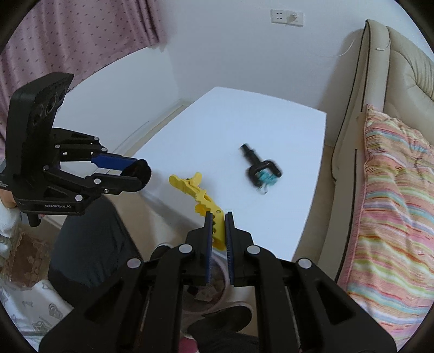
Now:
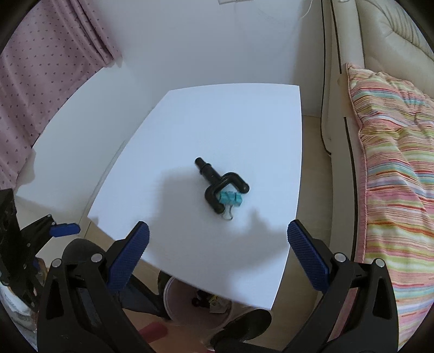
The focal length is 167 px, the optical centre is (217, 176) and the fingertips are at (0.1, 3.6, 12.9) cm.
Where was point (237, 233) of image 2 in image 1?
[269, 203]
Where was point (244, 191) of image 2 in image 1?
[278, 175]
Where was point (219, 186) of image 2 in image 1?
[260, 167]
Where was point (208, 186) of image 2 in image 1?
[251, 166]
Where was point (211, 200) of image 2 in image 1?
[253, 176]
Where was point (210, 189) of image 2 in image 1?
[252, 168]
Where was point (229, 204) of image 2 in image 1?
[266, 182]
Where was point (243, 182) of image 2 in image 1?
[277, 169]
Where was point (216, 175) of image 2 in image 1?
[258, 159]
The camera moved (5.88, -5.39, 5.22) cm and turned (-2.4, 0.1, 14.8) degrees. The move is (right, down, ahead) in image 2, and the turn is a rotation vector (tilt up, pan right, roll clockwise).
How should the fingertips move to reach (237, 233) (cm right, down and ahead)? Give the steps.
Match in image 1: (269, 203)
Lens distortion: small
Without the rotation = (269, 203) rotated by (2.4, -0.1, -14.8) degrees = (273, 182)
Disparity in y = 182 − 233 = -51 px
Pixels from centre = 182 − 176 = 6 px
Depth = (focal length × move down − pixels from centre × move ahead) / disparity = (167 × (-5.39) − 6 × 5.22) / (-51) = (-900.13 − 31.32) / (-51) = -931.45 / (-51) = 18.3 cm
Right of the camera ≈ 2.3 cm
Down from the camera ≈ 6.5 cm
From the fingertips = (right, down, depth) − fingertips = (2.3, 6.5, 18.3) − (0.1, 3.6, 12.9) = (2.2, 2.9, 5.4) cm
If I closed now, would that point be between the fingertips? no
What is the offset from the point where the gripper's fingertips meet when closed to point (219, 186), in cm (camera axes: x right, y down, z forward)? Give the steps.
Match in image 1: (260, 167)
Lens distortion: small
Without the rotation = (260, 167) rotated by (2.4, -0.1, -14.8) degrees = (255, 149)
Disparity in y = 149 − 186 = -37 px
Pixels from centre = 149 − 176 = -27 px
Depth = (focal length × move down − pixels from centre × move ahead) / disparity = (167 × (-5.39) − (-27) × 5.22) / (-37) = (-900.13 − (-140.94)) / (-37) = -759.19 / (-37) = 20.5 cm
Right of the camera = (x − centre x) × depth / focal length = (219 − 217) × 20.5 / 167 = 0.2 cm
Down from the camera = (y − centre y) × depth / focal length = (186 − 176) × 20.5 / 167 = 1.2 cm
From the fingertips = (right, down, depth) − fingertips = (0.2, 1.2, 20.5) − (0.1, 3.6, 12.9) = (0.1, -2.4, 7.6) cm
If I closed now, would that point be between the fingertips? no
